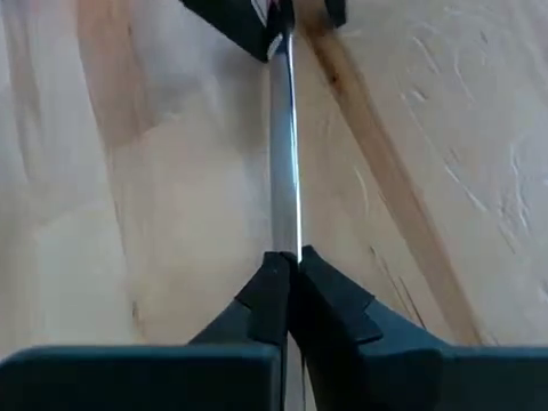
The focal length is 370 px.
Operator: Give me the range from the camera to the spot at (443, 357). In centimetres, please. No need to be exact.
Robot: 4
Operator: Give me the range from the camera to the spot at (289, 162). In centimetres, please. No need to be exact.
Robot: 13
Operator: Give me the range from the camera to the spot at (243, 138). In centimetres, please. No need to be exact.
Robot: 14
Operator: Give me the range from the camera to the spot at (485, 308). In centimetres, please. No need to be exact.
Robot: 11
Operator: Give me the range from the camera to the spot at (58, 26). In centimetres, please. No need to be exact.
Robot: 17
Operator: Give me the range from the camera to the spot at (440, 24). In centimetres, please. No need to be exact.
Robot: 13
